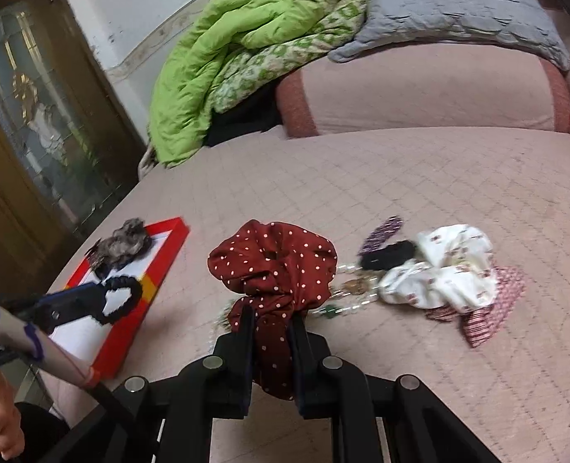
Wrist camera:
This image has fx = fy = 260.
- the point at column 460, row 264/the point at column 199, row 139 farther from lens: The point at column 199, row 139.
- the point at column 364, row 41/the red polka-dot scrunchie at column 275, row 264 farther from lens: The point at column 364, row 41.
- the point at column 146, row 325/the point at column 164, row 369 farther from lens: The point at column 146, row 325.
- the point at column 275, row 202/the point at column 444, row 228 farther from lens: The point at column 275, row 202.
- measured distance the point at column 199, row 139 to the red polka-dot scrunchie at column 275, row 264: 0.704 meters.
